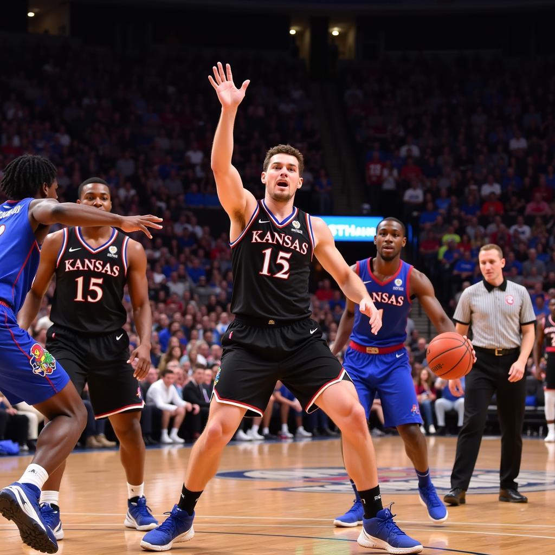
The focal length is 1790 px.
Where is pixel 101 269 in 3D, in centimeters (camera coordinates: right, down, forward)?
(-118, -5, 1195)

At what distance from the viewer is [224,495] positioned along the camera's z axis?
51.1ft

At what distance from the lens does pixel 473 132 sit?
4760 centimetres

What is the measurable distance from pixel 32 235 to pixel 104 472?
10.5m

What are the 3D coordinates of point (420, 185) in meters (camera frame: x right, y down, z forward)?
(3.50, -2.25, 43.71)

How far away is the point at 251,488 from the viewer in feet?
54.7

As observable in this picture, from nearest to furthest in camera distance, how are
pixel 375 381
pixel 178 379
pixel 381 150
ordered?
1. pixel 375 381
2. pixel 178 379
3. pixel 381 150

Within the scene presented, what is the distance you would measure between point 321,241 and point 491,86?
39.8 metres

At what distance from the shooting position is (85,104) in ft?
142

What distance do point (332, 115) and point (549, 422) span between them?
75.8ft

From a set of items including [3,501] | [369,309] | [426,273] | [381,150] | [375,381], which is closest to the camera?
[3,501]

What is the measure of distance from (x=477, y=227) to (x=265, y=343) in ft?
98.3

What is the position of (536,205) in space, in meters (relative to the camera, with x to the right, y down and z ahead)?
(6.02, -1.67, 41.61)

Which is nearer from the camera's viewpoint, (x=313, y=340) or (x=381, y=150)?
(x=313, y=340)

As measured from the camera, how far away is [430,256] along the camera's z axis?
130 feet

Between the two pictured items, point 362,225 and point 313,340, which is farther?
point 362,225

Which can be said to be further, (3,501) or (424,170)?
(424,170)

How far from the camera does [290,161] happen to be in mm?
10699

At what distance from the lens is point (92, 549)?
1040 centimetres

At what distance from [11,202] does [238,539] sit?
8.96ft

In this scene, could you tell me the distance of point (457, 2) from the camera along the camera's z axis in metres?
50.2

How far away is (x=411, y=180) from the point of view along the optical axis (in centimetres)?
4398

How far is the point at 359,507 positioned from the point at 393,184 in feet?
103
